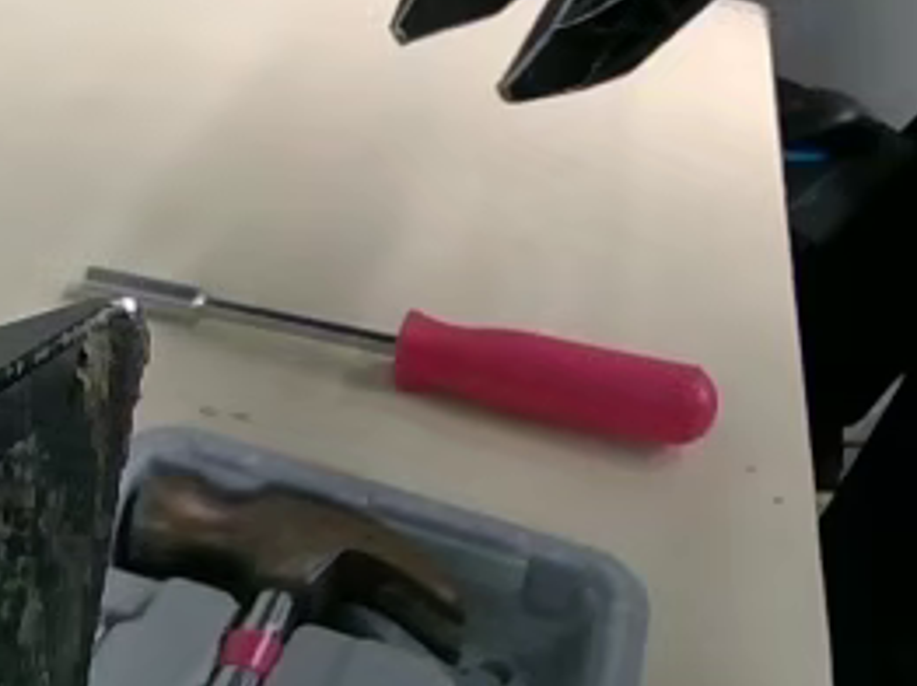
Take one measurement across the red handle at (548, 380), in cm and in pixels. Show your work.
Real span ≈ 8.3 cm
Edge pixels: (398, 351), (714, 414)
Apparent span = √((714 - 398)² + (414 - 351)²) = 322 px
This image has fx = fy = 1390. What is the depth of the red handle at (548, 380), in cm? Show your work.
Depth = focal length × real span / apparent span = 1390 × 8.3 / 322 = 35.8 cm
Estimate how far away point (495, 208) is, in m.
0.464
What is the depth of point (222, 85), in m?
0.502
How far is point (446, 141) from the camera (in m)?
0.500
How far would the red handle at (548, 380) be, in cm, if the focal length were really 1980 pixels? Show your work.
Depth = focal length × real span / apparent span = 1980 × 8.3 / 322 = 51.0 cm
